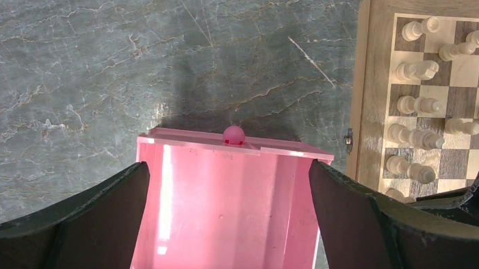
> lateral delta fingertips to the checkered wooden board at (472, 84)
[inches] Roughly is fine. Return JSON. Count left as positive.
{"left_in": -9}
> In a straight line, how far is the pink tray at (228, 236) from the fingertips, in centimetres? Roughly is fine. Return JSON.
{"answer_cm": 18}
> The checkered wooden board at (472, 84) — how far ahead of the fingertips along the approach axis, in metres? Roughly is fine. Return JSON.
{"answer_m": 0.14}
